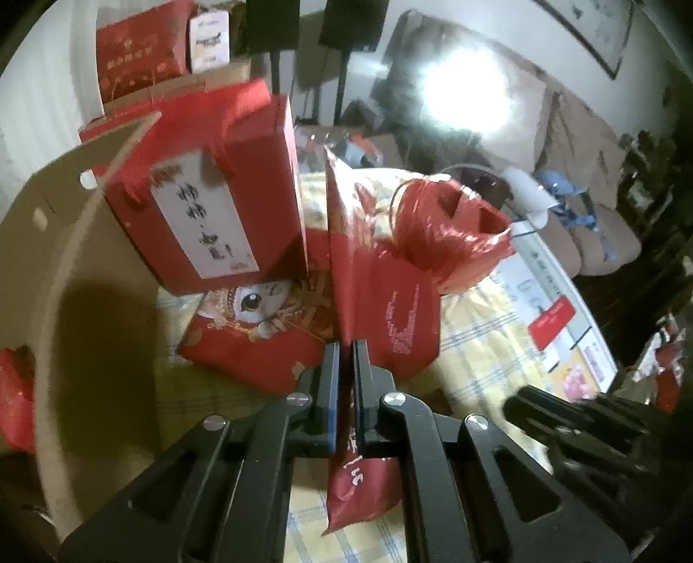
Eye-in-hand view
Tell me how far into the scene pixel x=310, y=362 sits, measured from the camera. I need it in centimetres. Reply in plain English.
Pixel x=310, y=362 sits about 16.8 cm away.

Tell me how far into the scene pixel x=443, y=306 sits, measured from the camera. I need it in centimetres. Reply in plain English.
Pixel x=443, y=306 sits about 24.0 cm away.

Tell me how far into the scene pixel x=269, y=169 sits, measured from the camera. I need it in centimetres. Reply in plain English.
Pixel x=269, y=169 sits about 13.1 cm away.

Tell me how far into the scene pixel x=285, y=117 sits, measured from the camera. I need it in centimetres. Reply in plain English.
Pixel x=285, y=117 sits about 13.1 cm away.

